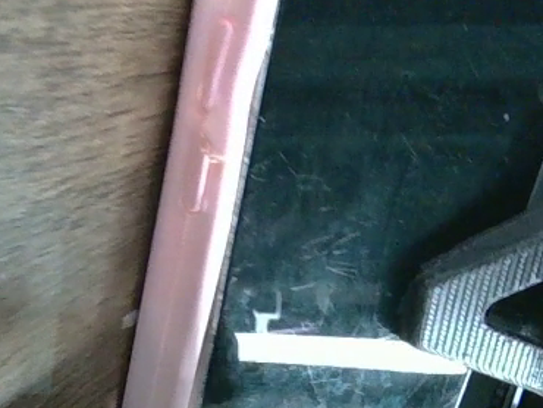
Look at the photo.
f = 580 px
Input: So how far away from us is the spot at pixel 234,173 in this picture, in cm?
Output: 8.0
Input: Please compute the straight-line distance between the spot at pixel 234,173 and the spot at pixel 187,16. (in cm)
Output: 2.2
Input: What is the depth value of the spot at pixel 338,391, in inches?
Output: 4.4
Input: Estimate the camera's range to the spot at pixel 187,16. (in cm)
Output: 7.9
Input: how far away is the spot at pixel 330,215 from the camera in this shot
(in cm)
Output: 9.6
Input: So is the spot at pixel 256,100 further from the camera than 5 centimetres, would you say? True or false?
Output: true
